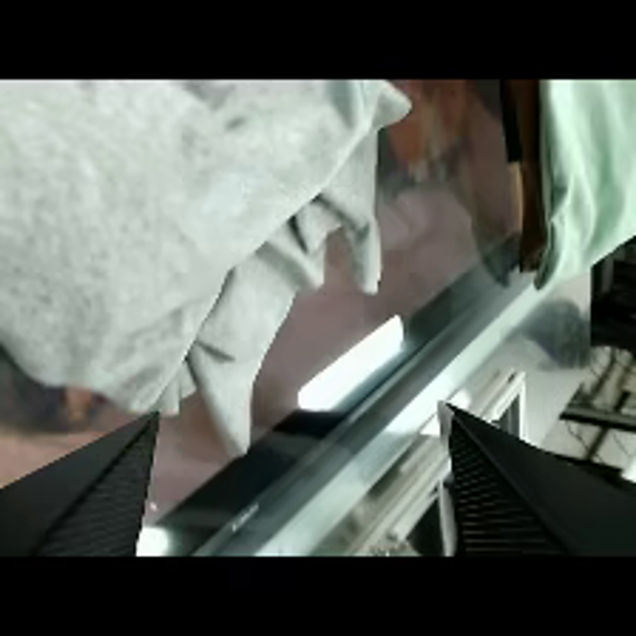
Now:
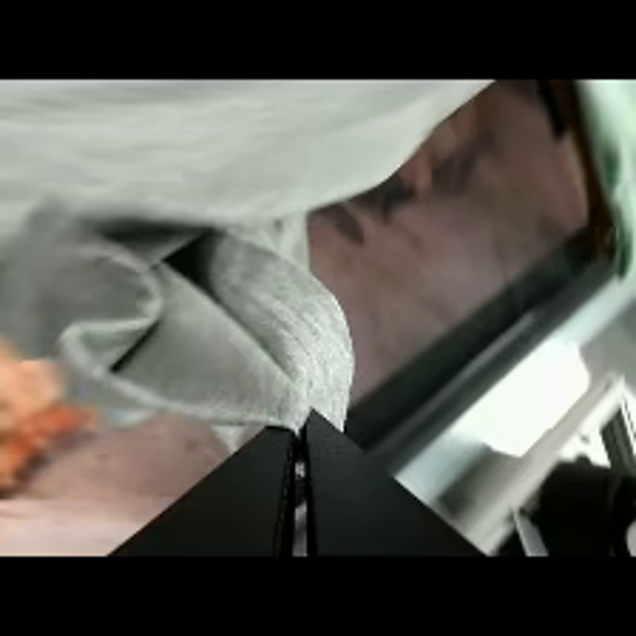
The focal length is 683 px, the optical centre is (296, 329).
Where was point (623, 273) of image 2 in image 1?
[541, 282]
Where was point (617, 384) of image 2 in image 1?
[518, 378]
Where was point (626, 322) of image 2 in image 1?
[529, 324]
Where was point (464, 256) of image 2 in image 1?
[433, 254]
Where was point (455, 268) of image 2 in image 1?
[426, 264]
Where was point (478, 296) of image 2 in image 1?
[436, 292]
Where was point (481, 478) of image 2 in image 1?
[414, 462]
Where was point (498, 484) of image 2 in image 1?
[424, 468]
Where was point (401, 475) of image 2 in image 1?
[359, 460]
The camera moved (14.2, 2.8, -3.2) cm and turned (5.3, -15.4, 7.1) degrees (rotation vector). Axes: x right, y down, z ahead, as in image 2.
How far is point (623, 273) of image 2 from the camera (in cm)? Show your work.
Match in image 1: (541, 282)
Lens distortion: small
Corrected for the turn = (541, 282) rotated by (-5.3, 15.4, -7.1) degrees = (769, 296)
Disparity in x = 769 − 623 = 146 px
Pixels from centre = 769 − 296 = 473 px
Depth = (focal length × move right − pixels from centre × move ahead) ÷ disparity = (683 × 14.2 − 473 × (-3.2)) ÷ 146 = (9698.6 − (-1513.6)) ÷ 146 = 11212.2 ÷ 146 = 76.8 cm
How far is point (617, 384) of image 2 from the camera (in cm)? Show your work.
Match in image 1: (518, 378)
Lens distortion: small
Corrected for the turn = (518, 378) rotated by (-5.3, 15.4, -7.1) degrees = (759, 409)
Disparity in x = 759 − 617 = 142 px
Pixels from centre = 759 − 296 = 463 px
Depth = (focal length × move right − pixels from centre × move ahead) ÷ disparity = (683 × 14.2 − 463 × (-3.2)) ÷ 142 = (9698.6 − (-1481.6)) ÷ 142 = 11180.2 ÷ 142 = 78.7 cm
